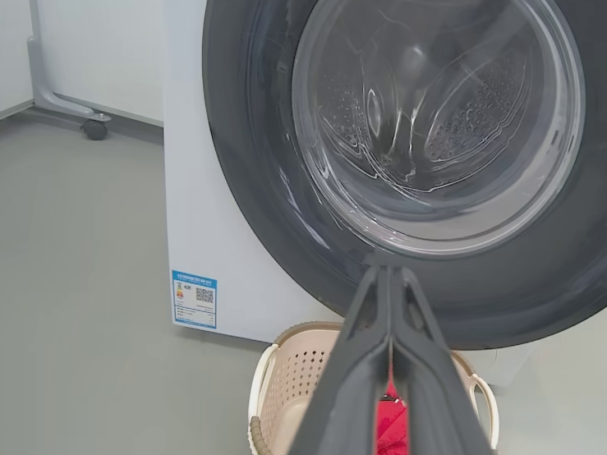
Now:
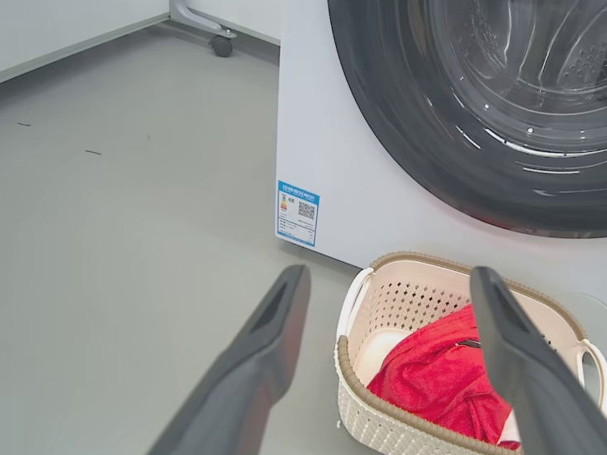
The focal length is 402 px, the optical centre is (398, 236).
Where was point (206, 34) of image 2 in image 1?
[77, 119]
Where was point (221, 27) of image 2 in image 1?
[93, 111]
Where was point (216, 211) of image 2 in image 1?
[104, 306]
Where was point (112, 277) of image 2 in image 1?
out of view
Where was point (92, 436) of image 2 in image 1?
out of view
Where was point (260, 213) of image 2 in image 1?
[154, 301]
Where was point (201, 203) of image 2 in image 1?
[87, 300]
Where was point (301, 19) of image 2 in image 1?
[183, 126]
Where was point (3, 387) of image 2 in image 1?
out of view
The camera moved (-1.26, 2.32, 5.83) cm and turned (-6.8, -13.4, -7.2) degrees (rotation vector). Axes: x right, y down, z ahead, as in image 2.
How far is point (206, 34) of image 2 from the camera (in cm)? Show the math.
Match in image 1: (77, 119)
Lens distortion: too large to triangulate
Estimated depth ≈ 101.8 cm
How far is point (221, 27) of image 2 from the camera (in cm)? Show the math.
Match in image 1: (93, 111)
Lens distortion: too large to triangulate
Estimated depth ≈ 104.2 cm
